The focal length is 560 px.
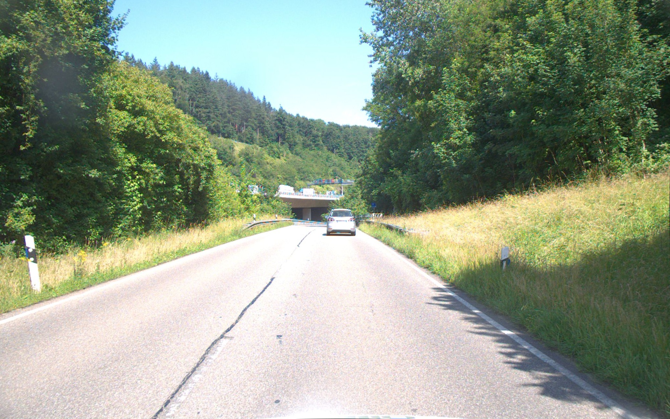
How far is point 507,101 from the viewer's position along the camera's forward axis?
3064cm

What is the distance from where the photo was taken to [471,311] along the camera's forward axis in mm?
8561

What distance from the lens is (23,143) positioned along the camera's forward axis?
43.9ft

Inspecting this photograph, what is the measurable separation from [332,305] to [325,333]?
1.93 m

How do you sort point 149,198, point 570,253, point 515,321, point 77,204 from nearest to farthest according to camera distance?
point 515,321
point 570,253
point 77,204
point 149,198

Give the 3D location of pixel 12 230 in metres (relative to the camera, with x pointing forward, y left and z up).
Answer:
(13.43, 7.81, -0.54)

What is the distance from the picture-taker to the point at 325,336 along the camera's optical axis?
7023mm

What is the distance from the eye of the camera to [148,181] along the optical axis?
810 inches

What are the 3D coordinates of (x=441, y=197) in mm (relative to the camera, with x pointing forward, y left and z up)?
(43554, -7797, 669)

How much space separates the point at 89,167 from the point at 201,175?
932 cm

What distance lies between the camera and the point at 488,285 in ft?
30.5

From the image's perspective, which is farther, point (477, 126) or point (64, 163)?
point (477, 126)

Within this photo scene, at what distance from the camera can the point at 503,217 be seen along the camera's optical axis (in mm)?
20078

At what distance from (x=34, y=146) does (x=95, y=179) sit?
9.54 ft

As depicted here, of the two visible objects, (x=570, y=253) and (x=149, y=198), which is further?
(x=149, y=198)

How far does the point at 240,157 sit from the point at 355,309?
5560 centimetres

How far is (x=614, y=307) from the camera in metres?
6.19

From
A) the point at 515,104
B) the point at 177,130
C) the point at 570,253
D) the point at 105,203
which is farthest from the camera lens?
the point at 515,104

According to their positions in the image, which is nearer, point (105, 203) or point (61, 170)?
point (61, 170)

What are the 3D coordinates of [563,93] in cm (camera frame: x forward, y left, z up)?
(2543, -1008, 487)

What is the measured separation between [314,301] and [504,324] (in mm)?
3263

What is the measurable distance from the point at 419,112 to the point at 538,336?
45.6 m

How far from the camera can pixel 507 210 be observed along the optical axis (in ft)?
72.7
